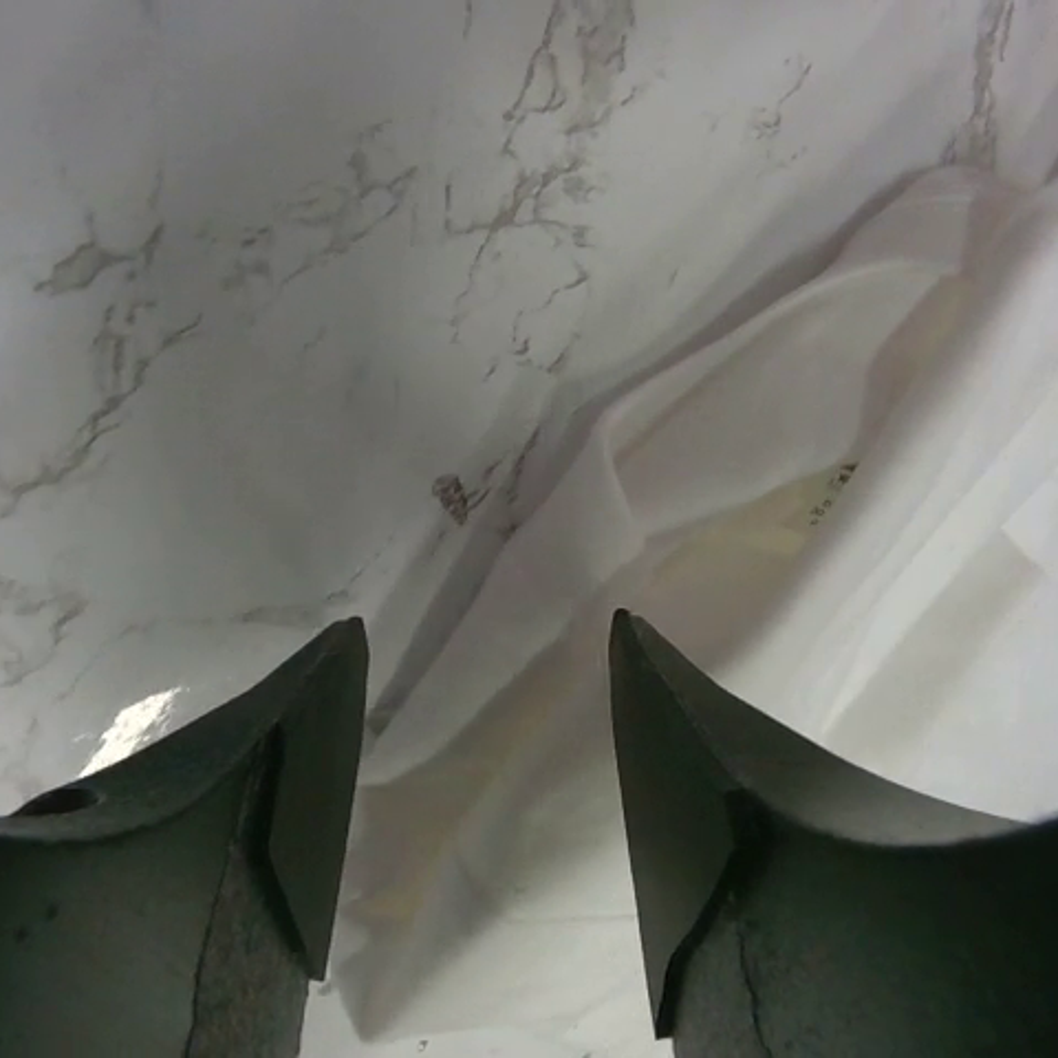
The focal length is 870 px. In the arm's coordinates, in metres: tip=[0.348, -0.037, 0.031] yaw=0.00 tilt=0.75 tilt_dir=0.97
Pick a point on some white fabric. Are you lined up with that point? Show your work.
White fabric: pixel (957, 607)
Where the gripper would land, going straight down: (433, 602)
Error right in the picture: about 0.155 m
Error up in the picture: about -0.028 m
Picture right, in the arm's axes = (cos(yaw), sin(yaw)) = (cos(0.00), sin(0.00)) = (1.000, 0.000)
Picture up, in the arm's axes = (-sin(yaw), cos(yaw)) = (0.000, 1.000)
Move = error right * picture right + error up * picture up = 0.155 * (1.000, 0.000) + (-0.028) * (0.000, 1.000) = (0.155, -0.028) m
New position = tip + move = (0.348, -0.037) + (0.155, -0.028) = (0.503, -0.065) m
Distance to move = sqrt(0.155^2 + (-0.028)^2) = 0.158 m
Lined up (within 0.02 m)? 0.158 >= 0.02, so no
